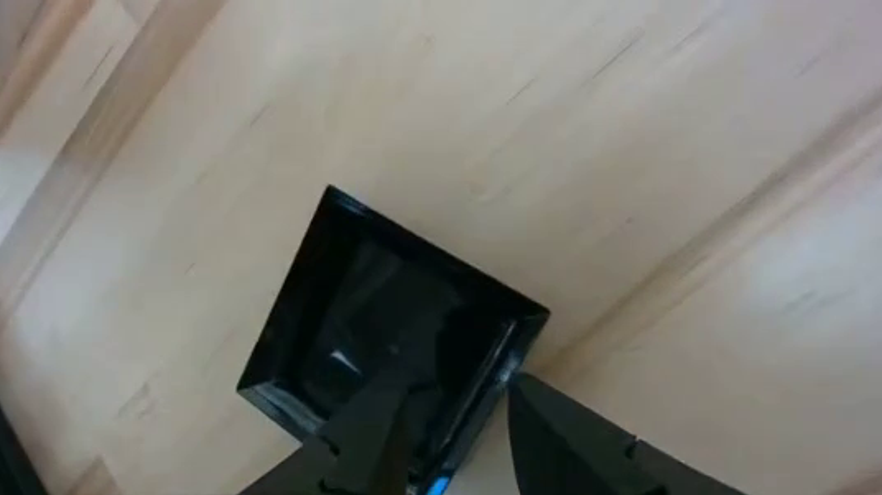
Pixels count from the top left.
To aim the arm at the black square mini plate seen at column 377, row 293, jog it 0.019 meters to the left and 0.010 meters up.
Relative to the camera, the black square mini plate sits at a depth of 0.137 meters.
